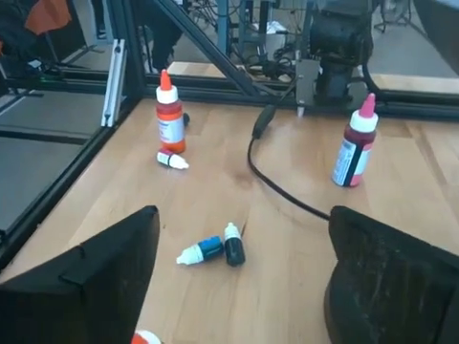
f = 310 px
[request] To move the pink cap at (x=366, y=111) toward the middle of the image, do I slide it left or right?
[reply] left
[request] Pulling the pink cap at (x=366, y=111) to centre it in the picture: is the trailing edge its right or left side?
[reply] right
